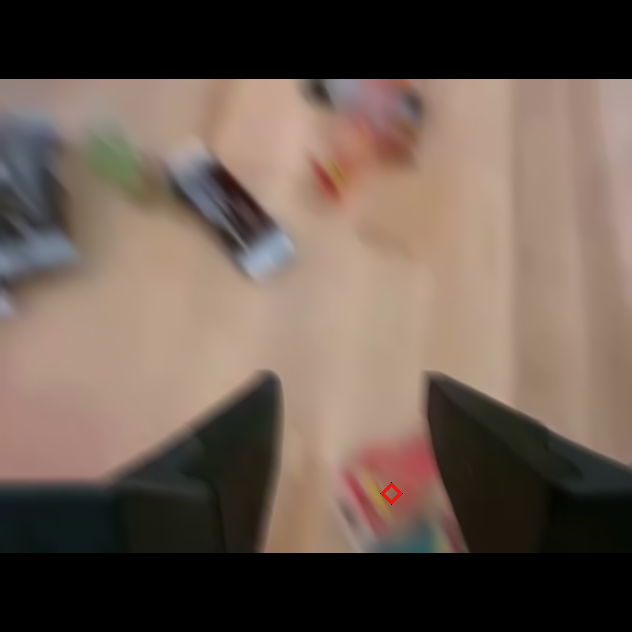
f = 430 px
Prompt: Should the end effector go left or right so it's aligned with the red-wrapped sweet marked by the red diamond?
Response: right

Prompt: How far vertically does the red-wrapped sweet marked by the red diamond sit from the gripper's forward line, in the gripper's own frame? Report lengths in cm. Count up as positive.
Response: -7.3

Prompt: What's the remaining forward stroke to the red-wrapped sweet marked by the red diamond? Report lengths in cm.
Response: 4.5

